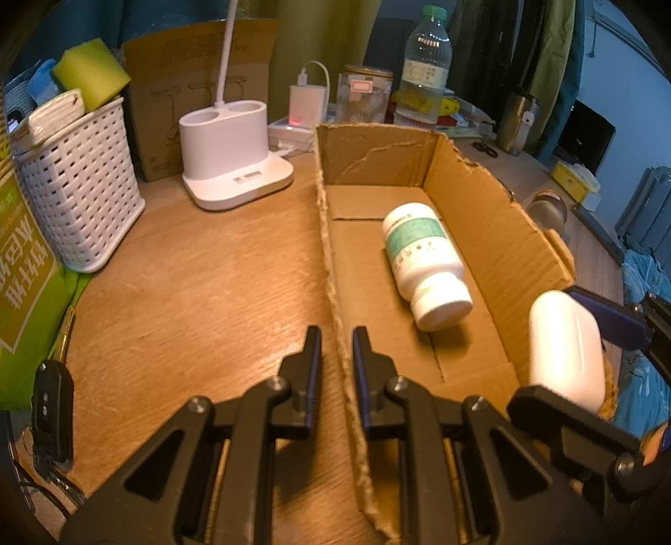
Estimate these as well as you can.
Q1. Please compute the straight-line distance between the surface at (x=287, y=327) and the surface at (x=524, y=232). Tell me briefly.
A1. I'd say 15.7 centimetres.

Q2. How far does the surface at (x=448, y=377) lie from the point of view of this shot? Tell me briefly.
A2. Its depth is about 12.8 centimetres.

Q3. How much is the distance from the surface at (x=348, y=317) to the surface at (x=448, y=377)? Tell me briefly.
A3. Estimated: 6.9 centimetres.

Q4. closer to camera: the surface at (x=263, y=122) or the surface at (x=267, y=391)? Tell me briefly.
A4. The surface at (x=267, y=391) is nearer.

Q5. Estimate the distance between the camera and the surface at (x=287, y=327). Tell me briefly.
A5. That's 14.3 centimetres.

Q6. What depth does the camera see the surface at (x=431, y=359) at? Tell me briefly.
A6. It's roughly 13.5 centimetres from the lens.

